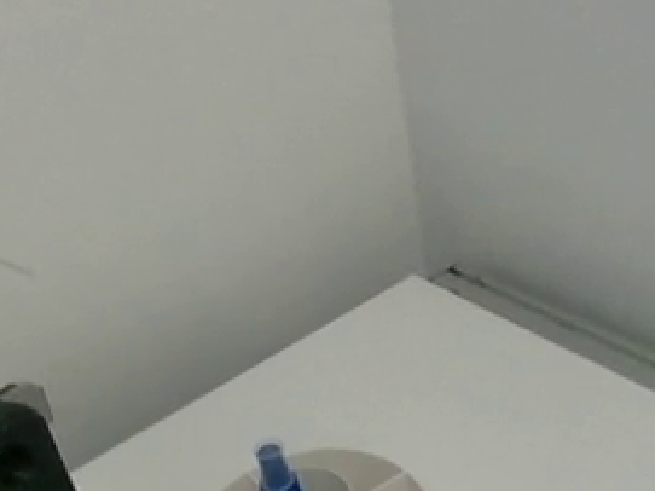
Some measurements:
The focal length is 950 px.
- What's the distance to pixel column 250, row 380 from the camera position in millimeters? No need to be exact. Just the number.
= 839
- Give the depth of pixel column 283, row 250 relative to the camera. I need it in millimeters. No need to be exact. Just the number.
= 937
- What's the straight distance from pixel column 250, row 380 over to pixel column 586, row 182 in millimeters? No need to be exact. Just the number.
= 332
